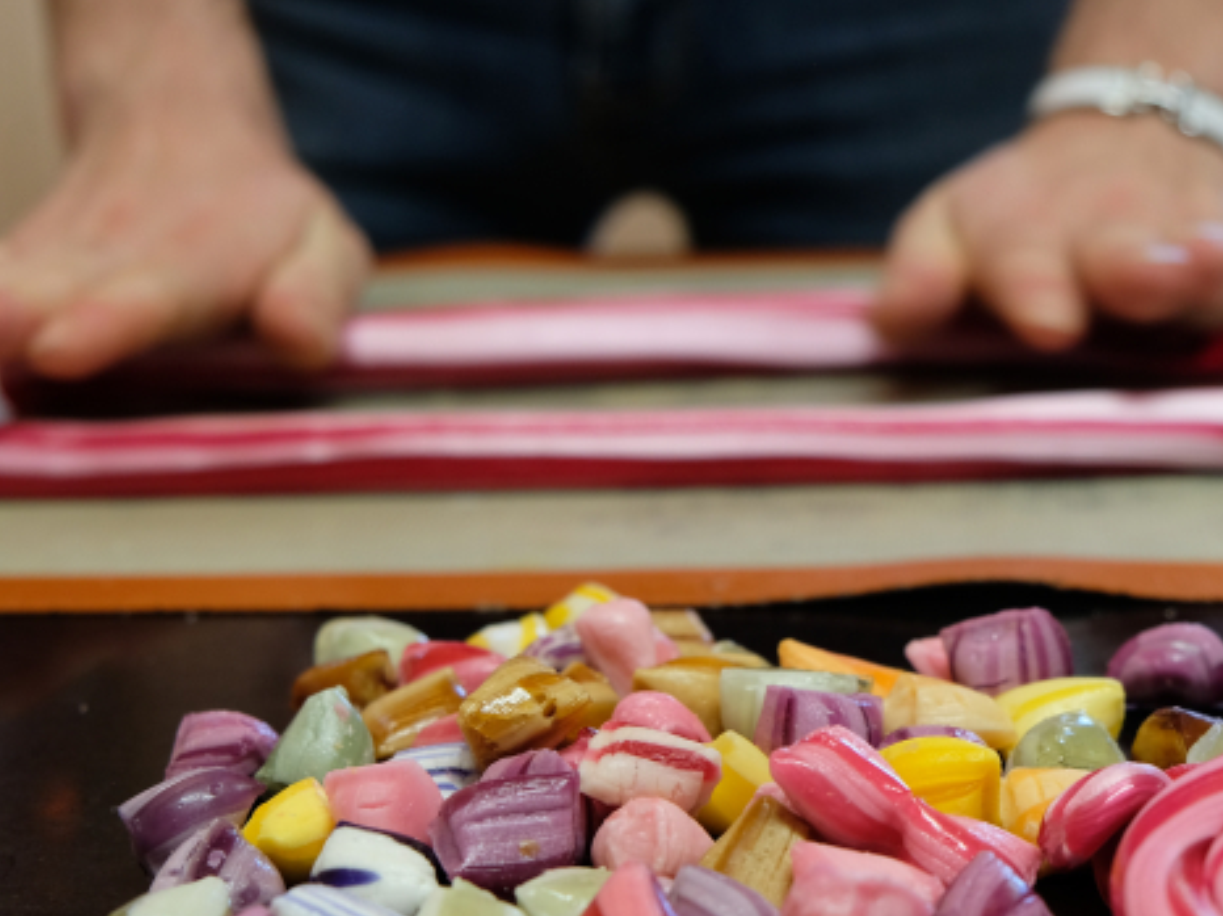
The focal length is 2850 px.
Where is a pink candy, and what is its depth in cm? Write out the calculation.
Pixel: (885, 809)
Endpoints: (770, 759), (1032, 877)
Span in the image = √((1032 - 770)² + (877 - 759)²) = 287 px
Actual span ≈ 3.7 cm
Depth = focal length × actual span / span in the image = 2850 × 3.7 / 287 = 36.7 cm
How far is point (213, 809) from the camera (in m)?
0.379
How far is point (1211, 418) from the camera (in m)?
0.540
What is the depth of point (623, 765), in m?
0.375
